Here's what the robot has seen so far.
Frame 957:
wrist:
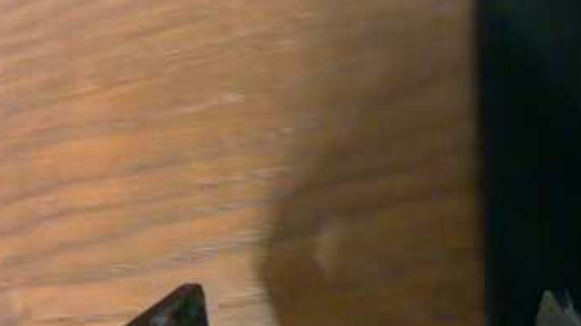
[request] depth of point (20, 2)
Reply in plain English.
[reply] Point (20, 2) sits 14.6 centimeters from the camera.
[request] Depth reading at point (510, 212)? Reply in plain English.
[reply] From where the picture was taken, point (510, 212) is about 10.0 centimeters away.
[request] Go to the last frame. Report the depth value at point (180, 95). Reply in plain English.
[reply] Point (180, 95) is at a depth of 12.7 centimeters.
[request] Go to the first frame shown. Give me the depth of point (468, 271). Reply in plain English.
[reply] Judging by eye, point (468, 271) is 10.2 centimeters from the camera.
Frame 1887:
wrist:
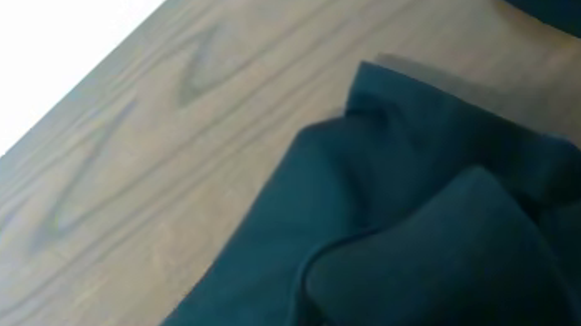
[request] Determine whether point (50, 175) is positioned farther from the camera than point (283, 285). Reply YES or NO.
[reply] YES
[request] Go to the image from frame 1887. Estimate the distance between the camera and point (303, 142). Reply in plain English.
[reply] In camera coordinates, point (303, 142) has a depth of 24.9 centimeters.
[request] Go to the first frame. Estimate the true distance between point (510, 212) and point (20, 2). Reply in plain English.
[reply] The direct distance between point (510, 212) and point (20, 2) works out to 13.0 centimeters.
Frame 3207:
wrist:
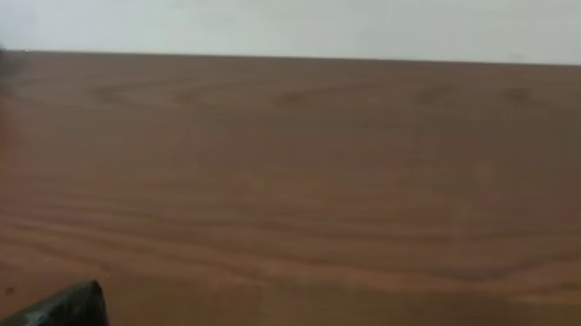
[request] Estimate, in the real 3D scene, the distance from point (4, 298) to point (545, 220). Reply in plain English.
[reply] In the real scene, point (4, 298) and point (545, 220) are separated by 34.5 centimeters, point to point.
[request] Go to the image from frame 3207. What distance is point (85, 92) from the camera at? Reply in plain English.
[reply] The estimated depth of point (85, 92) from the camera is 58.9 centimeters.
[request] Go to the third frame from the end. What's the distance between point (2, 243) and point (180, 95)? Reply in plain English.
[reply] The distance from point (2, 243) to point (180, 95) is 5.8 centimeters.
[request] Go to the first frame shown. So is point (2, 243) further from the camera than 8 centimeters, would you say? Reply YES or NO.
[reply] YES
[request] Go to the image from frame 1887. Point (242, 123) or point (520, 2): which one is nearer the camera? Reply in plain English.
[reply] Depth-wise, of point (242, 123) and point (520, 2), the nearer is point (520, 2).
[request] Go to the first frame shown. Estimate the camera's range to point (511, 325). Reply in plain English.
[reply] The z-distance from the camera to point (511, 325) is 9.8 centimeters.
